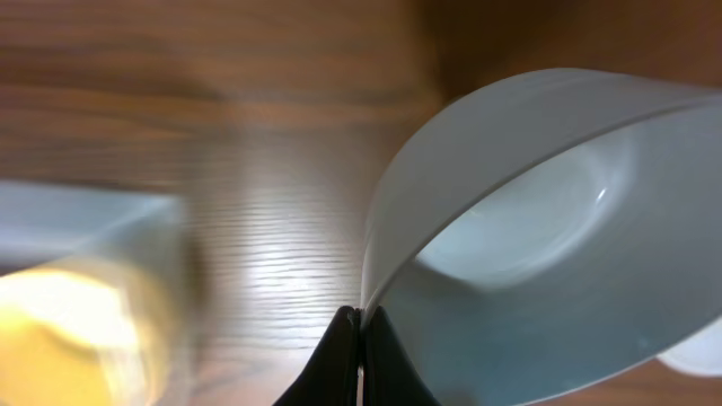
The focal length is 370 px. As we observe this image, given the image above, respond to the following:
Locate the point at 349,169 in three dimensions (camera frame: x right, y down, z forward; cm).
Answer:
(-0.5, -2.0, 23.4)

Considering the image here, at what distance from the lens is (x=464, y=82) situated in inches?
8.57

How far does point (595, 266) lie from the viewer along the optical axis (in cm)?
15.1

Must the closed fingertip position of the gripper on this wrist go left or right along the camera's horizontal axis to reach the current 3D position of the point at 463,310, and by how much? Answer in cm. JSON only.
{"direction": "right", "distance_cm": 4.6}

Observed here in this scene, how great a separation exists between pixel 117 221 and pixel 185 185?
0.054 metres

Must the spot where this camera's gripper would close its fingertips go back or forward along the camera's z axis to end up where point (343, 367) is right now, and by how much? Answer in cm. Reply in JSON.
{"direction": "back", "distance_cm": 3.2}

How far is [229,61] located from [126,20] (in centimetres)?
5.9

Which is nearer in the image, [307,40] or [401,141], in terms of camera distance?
[307,40]

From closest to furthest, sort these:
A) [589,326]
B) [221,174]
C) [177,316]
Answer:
[589,326] → [221,174] → [177,316]

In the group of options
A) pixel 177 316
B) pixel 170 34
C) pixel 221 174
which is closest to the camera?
pixel 170 34

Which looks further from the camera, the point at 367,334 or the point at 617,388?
the point at 617,388

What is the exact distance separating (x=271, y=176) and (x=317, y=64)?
0.245 feet

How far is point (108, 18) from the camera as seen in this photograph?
0.662 feet

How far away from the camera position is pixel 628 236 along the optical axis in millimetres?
145

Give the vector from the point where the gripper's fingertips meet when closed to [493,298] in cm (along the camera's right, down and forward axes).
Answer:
(6.0, 0.8, 6.6)

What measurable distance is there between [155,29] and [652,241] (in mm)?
262

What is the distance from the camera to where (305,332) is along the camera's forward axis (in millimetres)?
277

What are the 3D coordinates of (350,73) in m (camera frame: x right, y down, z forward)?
(-0.004, -0.075, 0.215)

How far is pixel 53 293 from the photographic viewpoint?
0.851 feet

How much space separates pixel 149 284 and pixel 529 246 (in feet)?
0.813

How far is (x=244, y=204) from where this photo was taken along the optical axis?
24.1cm

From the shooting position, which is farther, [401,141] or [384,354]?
[401,141]

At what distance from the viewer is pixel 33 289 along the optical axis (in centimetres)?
25.7

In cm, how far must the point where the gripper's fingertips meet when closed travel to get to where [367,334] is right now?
2.0

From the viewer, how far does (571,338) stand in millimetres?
150

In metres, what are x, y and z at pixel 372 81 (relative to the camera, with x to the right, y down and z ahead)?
(0.009, -0.071, 0.217)

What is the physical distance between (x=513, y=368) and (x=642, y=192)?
85mm
